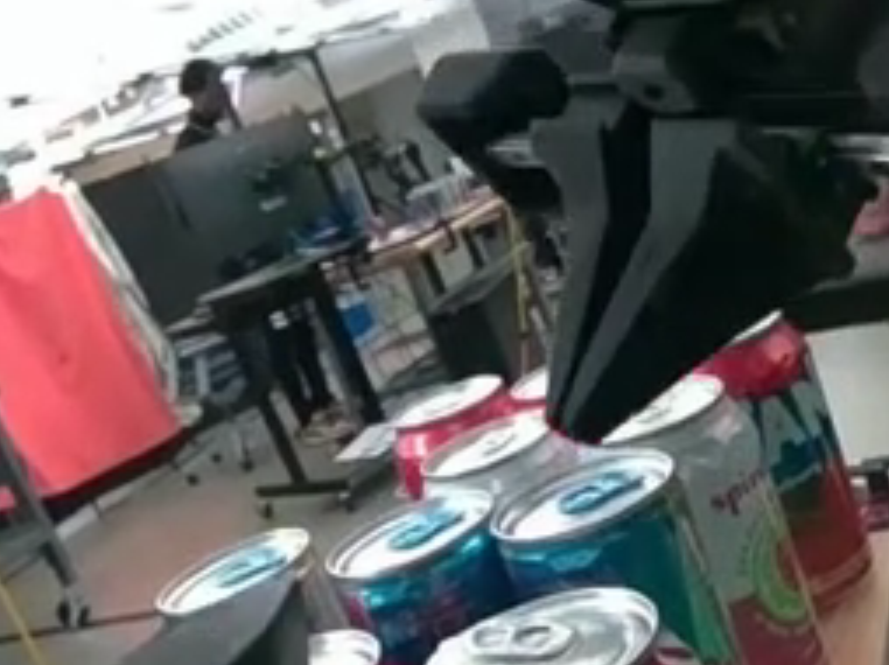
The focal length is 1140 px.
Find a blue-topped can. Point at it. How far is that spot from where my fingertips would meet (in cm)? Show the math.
Where the fingertips would meet: at (605, 632), depth ≈ 11.0 cm
Blue-topped can: at (414, 568), depth ≈ 30.5 cm
Ahead = object depth - fingertip depth = 30.5 - 11.0 = 19.5 cm
Right of the fingertips ≈ -3.3 cm
Down from the fingertips ≈ 1.7 cm
Distance = sqrt(ahead^2 + right^2 + down^2) = sqrt(19.5^2 + (-3.3)^2 + 1.7^2) = 19.9 cm
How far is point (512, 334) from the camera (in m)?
4.651
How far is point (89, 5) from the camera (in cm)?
502.7
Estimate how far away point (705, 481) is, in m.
0.372
